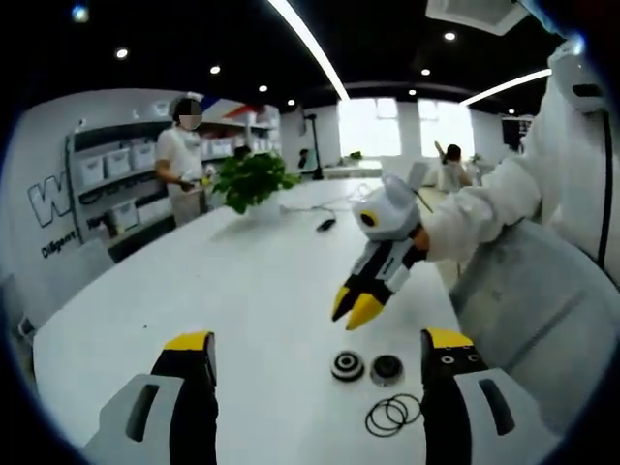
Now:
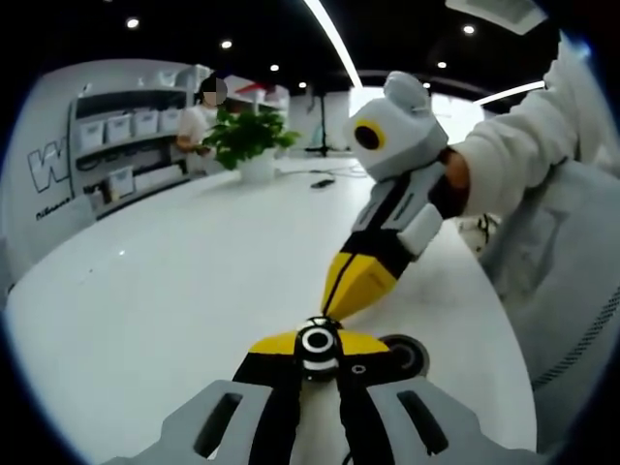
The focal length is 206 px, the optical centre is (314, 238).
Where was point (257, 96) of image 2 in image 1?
[248, 119]
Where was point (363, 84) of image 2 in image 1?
[350, 96]
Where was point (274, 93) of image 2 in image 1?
[264, 113]
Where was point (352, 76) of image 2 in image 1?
[338, 90]
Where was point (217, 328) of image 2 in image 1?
[284, 362]
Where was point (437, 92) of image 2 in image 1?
[422, 97]
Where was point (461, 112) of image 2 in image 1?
[448, 116]
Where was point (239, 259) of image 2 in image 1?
[281, 311]
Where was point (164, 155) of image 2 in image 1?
[162, 184]
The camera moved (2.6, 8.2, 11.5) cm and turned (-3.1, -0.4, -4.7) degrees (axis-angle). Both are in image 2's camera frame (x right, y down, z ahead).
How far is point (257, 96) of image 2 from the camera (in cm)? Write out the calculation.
Same point in image 1: (248, 119)
Lens distortion: too large to triangulate
Depth by eye ≈ 278.9 cm
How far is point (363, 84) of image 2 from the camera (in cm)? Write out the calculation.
Same point in image 1: (350, 96)
Lens distortion: too large to triangulate
Depth by eye ≈ 395.1 cm
